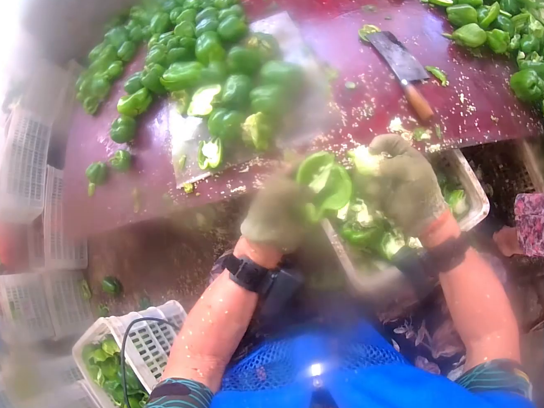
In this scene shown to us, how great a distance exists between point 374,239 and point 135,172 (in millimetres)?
627

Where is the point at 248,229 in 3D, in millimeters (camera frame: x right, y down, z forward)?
(-28, 31, 308)

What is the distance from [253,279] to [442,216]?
23.9 cm

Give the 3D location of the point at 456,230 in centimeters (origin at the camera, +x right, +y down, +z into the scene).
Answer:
(21.8, 3.2, 24.4)

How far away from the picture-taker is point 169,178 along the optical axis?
59.1cm

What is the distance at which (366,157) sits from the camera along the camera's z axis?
289 millimetres

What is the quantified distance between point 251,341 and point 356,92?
1.696 ft

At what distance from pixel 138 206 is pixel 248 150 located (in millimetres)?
338

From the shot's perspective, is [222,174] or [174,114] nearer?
[222,174]

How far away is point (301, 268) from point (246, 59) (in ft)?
1.509

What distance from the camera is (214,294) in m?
0.305

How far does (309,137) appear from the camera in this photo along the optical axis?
50.4 cm

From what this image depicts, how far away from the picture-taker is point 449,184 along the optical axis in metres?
0.498

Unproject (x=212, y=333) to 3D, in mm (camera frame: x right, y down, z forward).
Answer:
(-78, 161, 284)

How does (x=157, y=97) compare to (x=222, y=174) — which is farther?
(x=157, y=97)

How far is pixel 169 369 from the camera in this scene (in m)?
0.246

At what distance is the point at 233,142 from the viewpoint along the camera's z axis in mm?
545

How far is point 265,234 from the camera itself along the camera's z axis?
301 millimetres

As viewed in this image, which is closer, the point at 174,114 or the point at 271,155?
the point at 271,155

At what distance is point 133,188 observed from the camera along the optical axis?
2.056ft

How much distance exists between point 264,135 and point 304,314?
1.192ft
